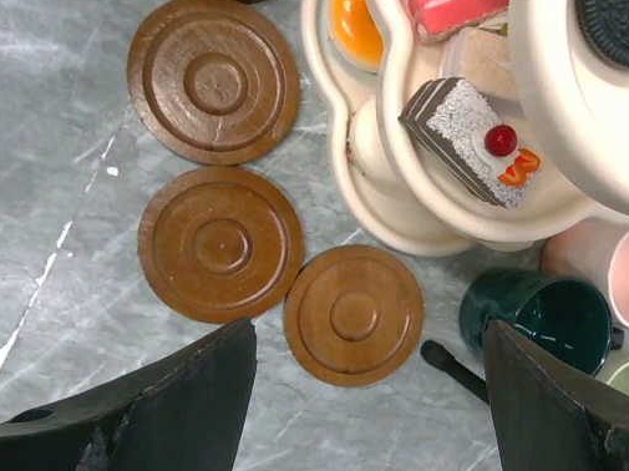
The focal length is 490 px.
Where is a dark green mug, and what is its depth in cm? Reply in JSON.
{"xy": [559, 313], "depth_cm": 40.1}
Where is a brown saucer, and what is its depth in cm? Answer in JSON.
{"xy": [211, 67], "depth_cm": 32.5}
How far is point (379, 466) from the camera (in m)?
0.405
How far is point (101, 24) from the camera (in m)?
0.308
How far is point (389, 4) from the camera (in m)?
0.228
